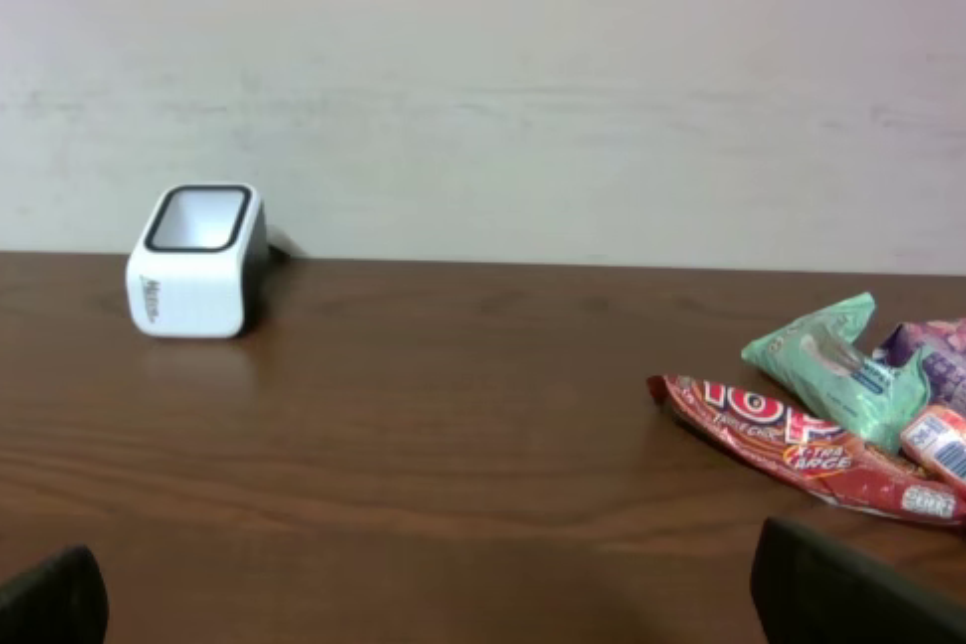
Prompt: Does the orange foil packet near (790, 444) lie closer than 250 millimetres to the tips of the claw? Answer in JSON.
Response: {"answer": false}

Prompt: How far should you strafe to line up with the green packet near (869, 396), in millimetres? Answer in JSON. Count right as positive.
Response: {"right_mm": 259}

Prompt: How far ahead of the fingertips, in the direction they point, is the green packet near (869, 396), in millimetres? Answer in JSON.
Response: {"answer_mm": 251}

